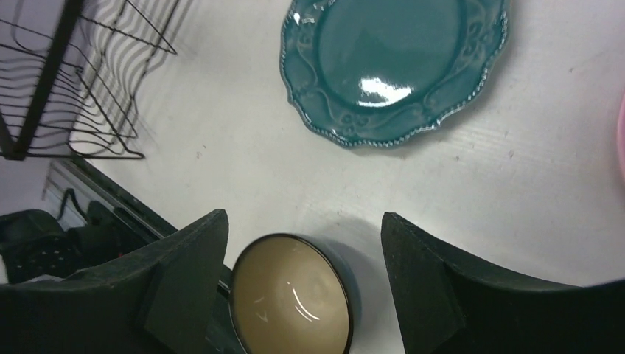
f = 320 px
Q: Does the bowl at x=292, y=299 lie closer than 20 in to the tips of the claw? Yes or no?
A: yes
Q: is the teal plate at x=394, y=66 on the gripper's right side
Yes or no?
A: yes
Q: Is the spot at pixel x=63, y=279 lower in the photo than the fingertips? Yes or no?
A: Yes.
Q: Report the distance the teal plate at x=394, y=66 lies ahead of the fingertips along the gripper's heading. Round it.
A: Around 0.17 m forward.
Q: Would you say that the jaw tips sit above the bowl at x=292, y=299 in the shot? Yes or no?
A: Yes.
